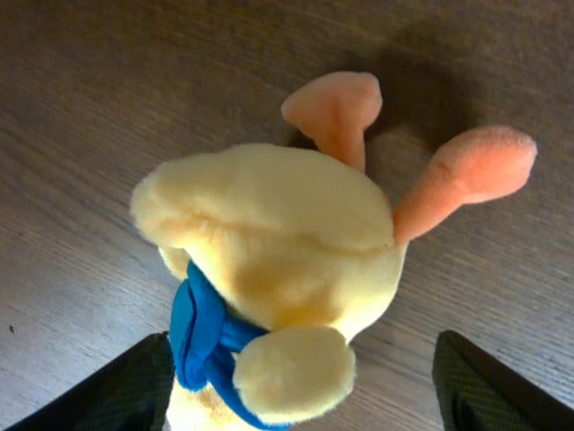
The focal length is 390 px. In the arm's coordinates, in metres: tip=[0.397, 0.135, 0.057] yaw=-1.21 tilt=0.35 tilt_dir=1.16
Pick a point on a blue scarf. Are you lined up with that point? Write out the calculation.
Blue scarf: at (203, 337)
Spot straight below the gripper: (303, 354)
Gap right in the image ≈ -0.031 m
Gap up in the image ≈ -0.004 m
Image right, in the arm's axes = (cos(yaw), sin(yaw)) = (cos(-1.21), sin(-1.21)) = (0.353, -0.936)
Image up, in the arm's axes = (-sin(yaw), cos(yaw)) = (0.936, 0.353)
Move = gap right · image right + gap up · image up = -0.031 · (0.353, -0.936) + (-0.004) · (0.936, 0.353) = (-0.015, 0.028) m
New position = tip + move = (0.397, 0.135) + (-0.015, 0.028) = (0.382, 0.163) m
Length of the move = √((-0.015)² + 0.028²) = 0.032 m
Lined up (within 0.02 m)? 0.032 ≥ 0.02, so no
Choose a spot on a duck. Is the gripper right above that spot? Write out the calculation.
Duck: at (281, 256)
Spot straight below the gripper: (303, 354)
Gap right in the image ≈ -0.008 m
Gap up in the image ≈ 0.021 m
Image right, in the arm's axes = (cos(yaw), sin(yaw)) = (cos(-1.21), sin(-1.21)) = (0.353, -0.936)
Image up, in the arm's axes = (-sin(yaw), cos(yaw)) = (0.936, 0.353)
Move = gap right · image right + gap up · image up = -0.008 · (0.353, -0.936) + 0.021 · (0.936, 0.353) = (0.017, 0.015) m
New position = tip + move = (0.397, 0.135) + (0.017, 0.015) = (0.414, 0.150) m
Length of the move = √(0.017² + 0.015²) = 0.023 m
Lined up (within 0.02 m)? 0.023 ≥ 0.02, so no
